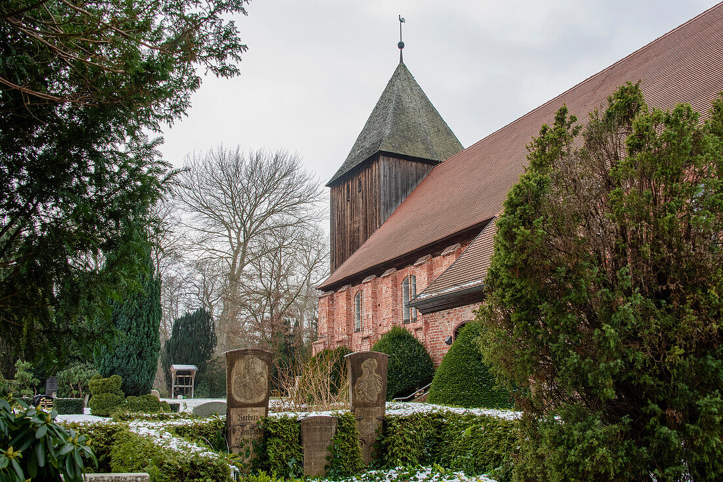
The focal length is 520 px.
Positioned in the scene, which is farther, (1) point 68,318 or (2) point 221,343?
(2) point 221,343

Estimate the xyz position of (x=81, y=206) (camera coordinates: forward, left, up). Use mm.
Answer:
(4156, 2262, 278)

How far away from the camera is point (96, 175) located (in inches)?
175

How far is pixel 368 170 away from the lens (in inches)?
842

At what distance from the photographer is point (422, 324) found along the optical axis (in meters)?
13.9

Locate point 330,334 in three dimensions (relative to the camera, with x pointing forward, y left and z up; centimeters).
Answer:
(2083, 126, -379)

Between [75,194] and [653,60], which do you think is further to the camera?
[653,60]

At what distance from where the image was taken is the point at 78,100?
4004 millimetres

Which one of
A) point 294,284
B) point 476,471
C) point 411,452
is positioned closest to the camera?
point 476,471

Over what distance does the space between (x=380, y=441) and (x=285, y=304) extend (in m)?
18.3

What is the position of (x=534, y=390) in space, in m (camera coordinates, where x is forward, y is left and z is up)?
(4.15, -1.39, -1.21)

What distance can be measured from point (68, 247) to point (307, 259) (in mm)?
23450

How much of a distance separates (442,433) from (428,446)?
0.27 meters

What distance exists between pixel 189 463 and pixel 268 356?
299 cm

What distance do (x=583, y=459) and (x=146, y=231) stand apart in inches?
157

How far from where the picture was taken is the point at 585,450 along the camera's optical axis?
3.51 meters

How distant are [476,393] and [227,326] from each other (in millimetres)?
20329

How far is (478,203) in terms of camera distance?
1416cm

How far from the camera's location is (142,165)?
4.70 meters

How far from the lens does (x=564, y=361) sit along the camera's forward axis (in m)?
3.75

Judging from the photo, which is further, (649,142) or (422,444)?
(422,444)

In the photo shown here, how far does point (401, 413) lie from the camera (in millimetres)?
7469

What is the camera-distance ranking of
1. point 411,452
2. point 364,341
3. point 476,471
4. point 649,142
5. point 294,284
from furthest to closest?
point 294,284 → point 364,341 → point 411,452 → point 476,471 → point 649,142
